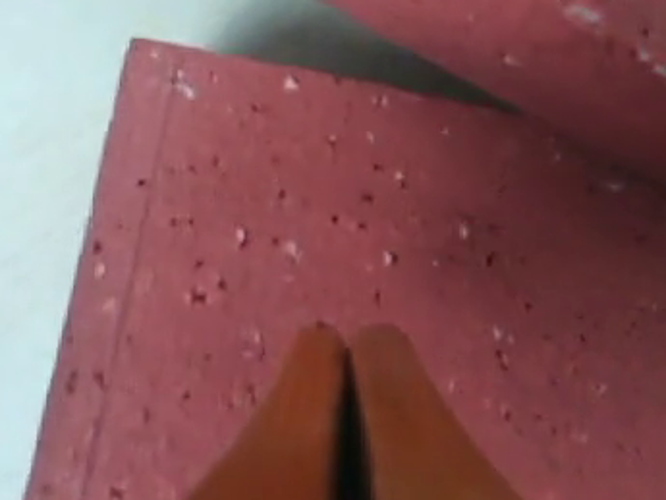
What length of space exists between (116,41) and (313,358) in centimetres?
12.8

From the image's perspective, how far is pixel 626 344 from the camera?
166 mm

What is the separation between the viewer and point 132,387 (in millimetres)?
157

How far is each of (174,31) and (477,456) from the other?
0.487ft

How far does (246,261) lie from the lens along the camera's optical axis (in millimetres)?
161

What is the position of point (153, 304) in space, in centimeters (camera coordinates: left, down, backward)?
(3.0, 0.9, -15.9)

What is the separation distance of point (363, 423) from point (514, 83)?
0.08 meters

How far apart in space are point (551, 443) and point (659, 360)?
24 millimetres

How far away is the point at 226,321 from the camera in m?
0.16

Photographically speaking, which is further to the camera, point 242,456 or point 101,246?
point 101,246

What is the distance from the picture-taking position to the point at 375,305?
0.533ft

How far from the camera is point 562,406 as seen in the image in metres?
0.16

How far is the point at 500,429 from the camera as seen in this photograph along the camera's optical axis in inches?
6.42

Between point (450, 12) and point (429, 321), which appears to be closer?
point (450, 12)

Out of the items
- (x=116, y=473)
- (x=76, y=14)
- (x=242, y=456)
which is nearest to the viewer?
(x=242, y=456)

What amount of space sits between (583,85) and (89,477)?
0.10 m

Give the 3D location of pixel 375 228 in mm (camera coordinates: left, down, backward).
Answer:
(-7, -4, -163)

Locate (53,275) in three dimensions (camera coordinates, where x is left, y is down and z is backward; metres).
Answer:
(0.060, 0.005, -0.205)

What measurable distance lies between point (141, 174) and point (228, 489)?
88 millimetres

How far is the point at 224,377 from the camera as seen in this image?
6.26 inches

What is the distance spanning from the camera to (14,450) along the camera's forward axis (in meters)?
0.20

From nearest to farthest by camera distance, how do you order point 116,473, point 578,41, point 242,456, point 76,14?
point 242,456 → point 578,41 → point 116,473 → point 76,14
